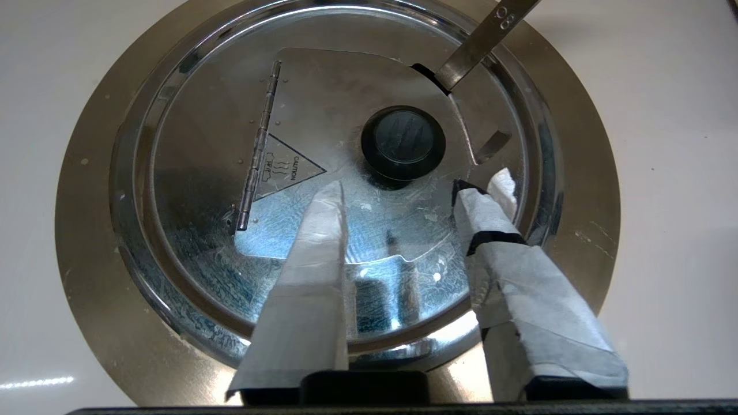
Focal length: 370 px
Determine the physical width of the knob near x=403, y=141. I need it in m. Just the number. 0.044
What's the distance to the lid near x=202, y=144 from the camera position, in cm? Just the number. 19.8
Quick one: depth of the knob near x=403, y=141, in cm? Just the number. 19.5
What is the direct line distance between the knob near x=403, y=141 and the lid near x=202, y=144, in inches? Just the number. 4.2
